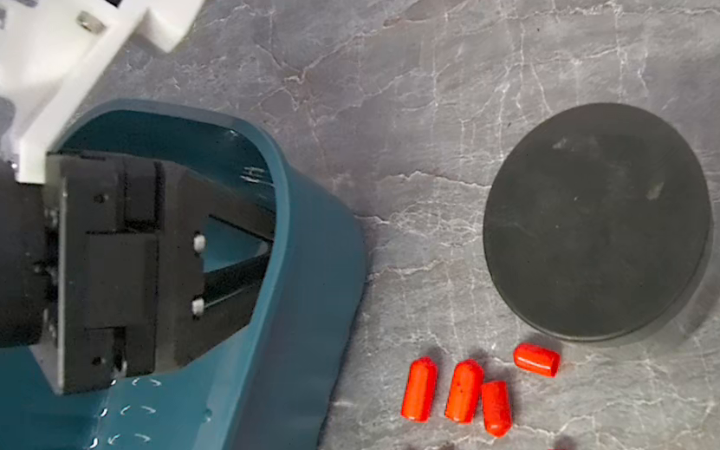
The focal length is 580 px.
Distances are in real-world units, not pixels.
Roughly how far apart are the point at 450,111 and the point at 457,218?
0.050 meters

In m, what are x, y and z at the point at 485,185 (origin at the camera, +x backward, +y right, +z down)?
(-0.252, 0.056, -0.016)

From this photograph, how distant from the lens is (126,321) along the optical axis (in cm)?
20.0

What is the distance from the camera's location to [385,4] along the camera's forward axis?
0.317 meters

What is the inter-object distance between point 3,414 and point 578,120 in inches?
12.11

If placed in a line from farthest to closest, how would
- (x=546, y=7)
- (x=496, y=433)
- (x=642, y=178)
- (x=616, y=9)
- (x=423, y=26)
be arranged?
(x=423, y=26) > (x=546, y=7) > (x=616, y=9) > (x=496, y=433) > (x=642, y=178)

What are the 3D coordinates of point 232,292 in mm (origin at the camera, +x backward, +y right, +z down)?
(-233, -43, 23)

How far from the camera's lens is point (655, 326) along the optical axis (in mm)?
146

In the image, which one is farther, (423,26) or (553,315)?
(423,26)

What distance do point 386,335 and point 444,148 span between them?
0.083m

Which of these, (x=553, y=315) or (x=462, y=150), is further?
(x=462, y=150)

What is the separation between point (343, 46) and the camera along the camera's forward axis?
32.7 cm

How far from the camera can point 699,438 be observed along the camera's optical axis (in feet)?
0.567

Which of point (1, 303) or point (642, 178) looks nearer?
point (642, 178)

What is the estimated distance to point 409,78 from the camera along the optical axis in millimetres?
295

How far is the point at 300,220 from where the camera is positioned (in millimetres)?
227

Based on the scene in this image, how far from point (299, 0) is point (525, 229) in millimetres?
234

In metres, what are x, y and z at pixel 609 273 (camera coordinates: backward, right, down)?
(-0.151, 0.069, 0.012)

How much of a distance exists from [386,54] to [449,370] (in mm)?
154

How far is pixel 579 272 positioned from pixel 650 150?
0.039 meters

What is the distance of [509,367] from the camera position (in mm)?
223

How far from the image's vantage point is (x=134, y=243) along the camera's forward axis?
7.86 inches

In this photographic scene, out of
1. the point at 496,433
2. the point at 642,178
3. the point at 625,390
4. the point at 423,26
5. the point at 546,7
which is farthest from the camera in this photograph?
the point at 423,26
